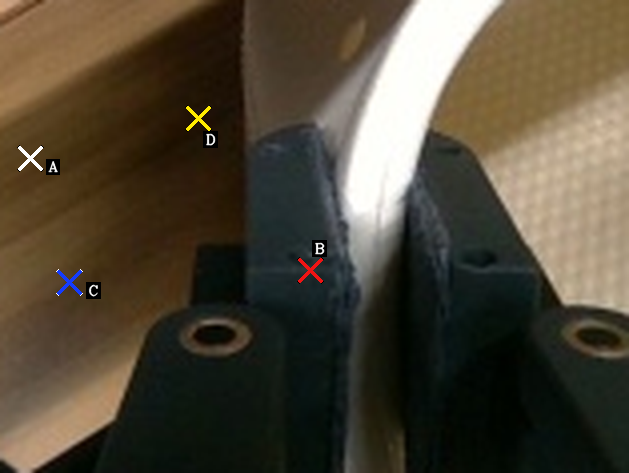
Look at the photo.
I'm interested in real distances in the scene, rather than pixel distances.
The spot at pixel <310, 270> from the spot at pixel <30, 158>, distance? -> About 177mm
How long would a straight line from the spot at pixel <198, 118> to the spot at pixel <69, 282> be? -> About 54mm
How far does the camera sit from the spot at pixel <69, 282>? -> About 214mm
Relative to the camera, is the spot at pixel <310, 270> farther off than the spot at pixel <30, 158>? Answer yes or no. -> No
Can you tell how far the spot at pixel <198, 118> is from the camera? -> About 230mm
